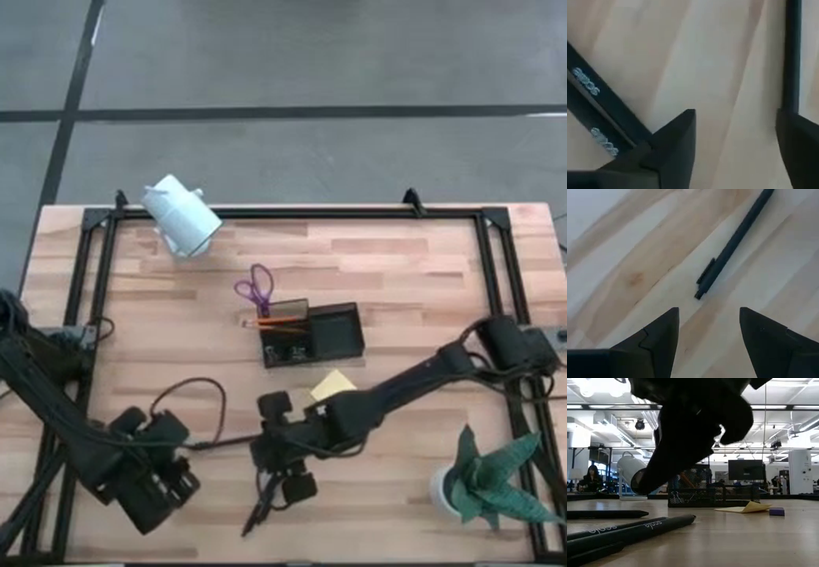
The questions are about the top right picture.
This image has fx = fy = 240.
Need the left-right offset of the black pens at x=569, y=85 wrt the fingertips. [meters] 0.089 m to the left
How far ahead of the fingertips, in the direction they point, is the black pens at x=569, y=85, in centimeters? about 2.4 cm
